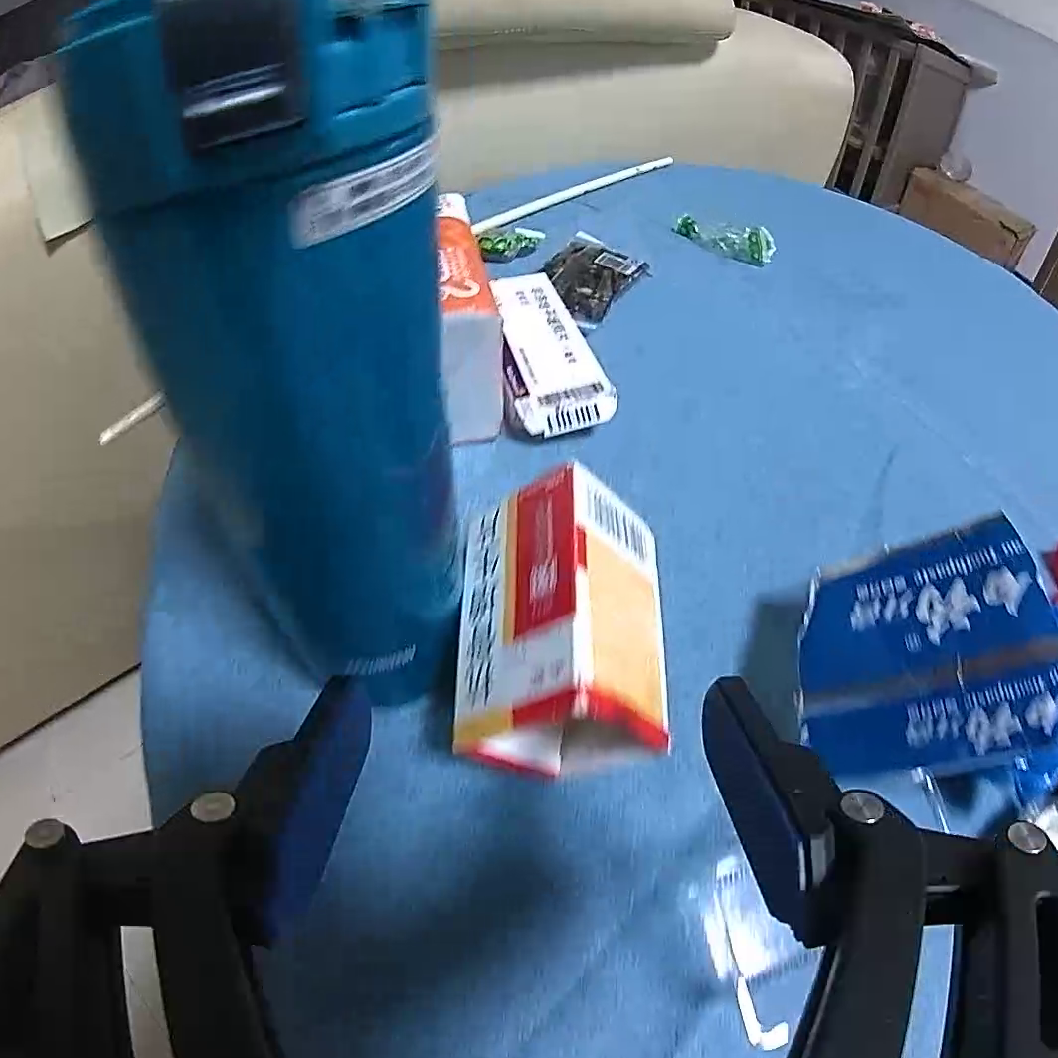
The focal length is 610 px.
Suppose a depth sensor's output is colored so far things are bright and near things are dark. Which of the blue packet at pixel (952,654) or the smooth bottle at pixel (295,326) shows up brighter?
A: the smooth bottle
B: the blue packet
B: the blue packet
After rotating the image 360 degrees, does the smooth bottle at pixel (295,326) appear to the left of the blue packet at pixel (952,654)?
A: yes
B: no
A: yes
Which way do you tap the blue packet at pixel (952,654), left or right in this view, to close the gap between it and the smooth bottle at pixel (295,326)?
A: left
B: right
A: left
